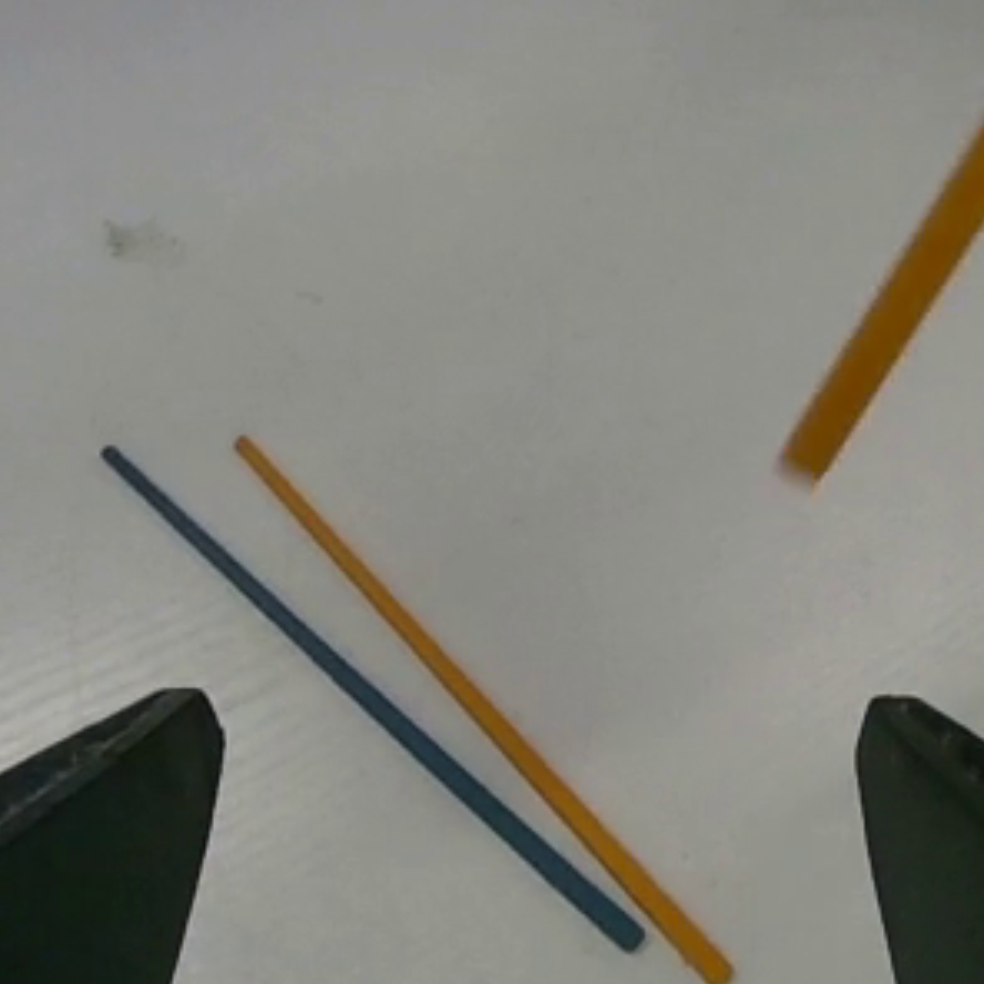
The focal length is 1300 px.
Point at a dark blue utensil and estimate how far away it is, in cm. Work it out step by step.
Position in the image: (367, 696)
Edge pixels: (103, 456), (639, 944)
Apparent size = √((639 - 103)² + (944 - 456)²) = 725 px
Actual size ≈ 18.6 cm
Depth = focal length × actual size / apparent size = 1300 × 18.6 / 725 = 33.4 cm
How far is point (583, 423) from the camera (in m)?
0.364
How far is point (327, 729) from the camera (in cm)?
32.7
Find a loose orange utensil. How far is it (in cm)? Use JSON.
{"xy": [483, 719], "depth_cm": 32.9}
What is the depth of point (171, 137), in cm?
37.4
